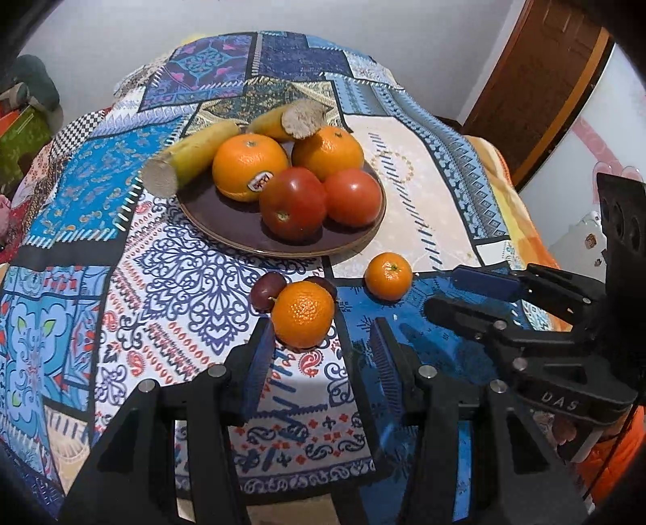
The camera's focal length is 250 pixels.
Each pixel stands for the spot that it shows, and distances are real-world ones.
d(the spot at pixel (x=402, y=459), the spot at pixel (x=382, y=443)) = 18 mm.
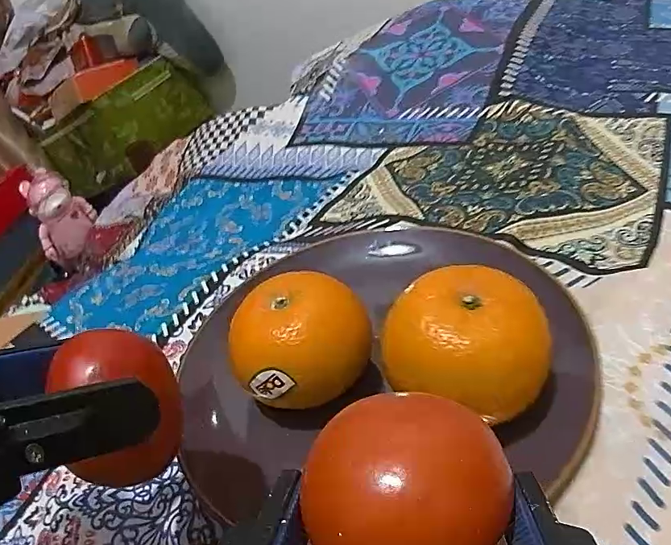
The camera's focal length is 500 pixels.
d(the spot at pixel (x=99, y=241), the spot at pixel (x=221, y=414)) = 819 mm.
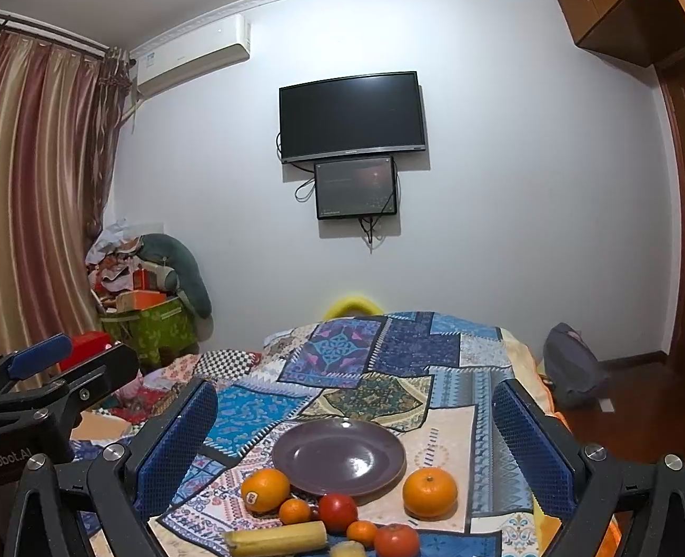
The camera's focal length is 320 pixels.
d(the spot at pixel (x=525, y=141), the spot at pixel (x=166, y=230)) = 2151 mm.
